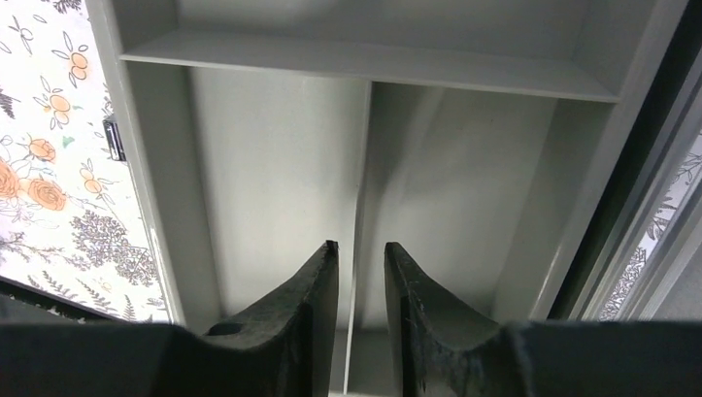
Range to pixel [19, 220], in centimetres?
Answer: 33.3
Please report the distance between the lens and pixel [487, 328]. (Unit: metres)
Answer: 0.072
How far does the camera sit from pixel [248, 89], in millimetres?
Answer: 147
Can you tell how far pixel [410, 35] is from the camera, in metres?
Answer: 0.132
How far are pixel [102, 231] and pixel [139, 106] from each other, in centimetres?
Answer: 24.3
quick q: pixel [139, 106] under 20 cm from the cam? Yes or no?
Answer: Yes.
